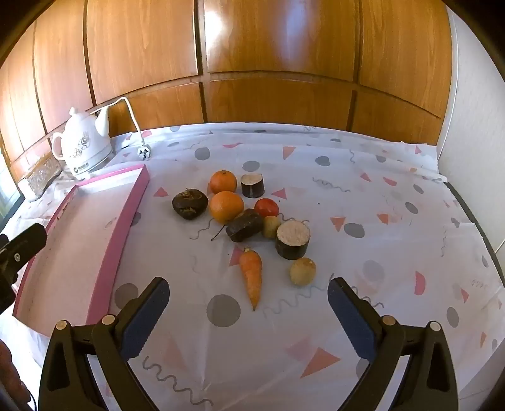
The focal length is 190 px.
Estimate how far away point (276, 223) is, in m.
0.209
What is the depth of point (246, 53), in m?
0.329
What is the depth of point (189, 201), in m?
0.236
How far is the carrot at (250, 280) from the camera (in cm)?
17.9
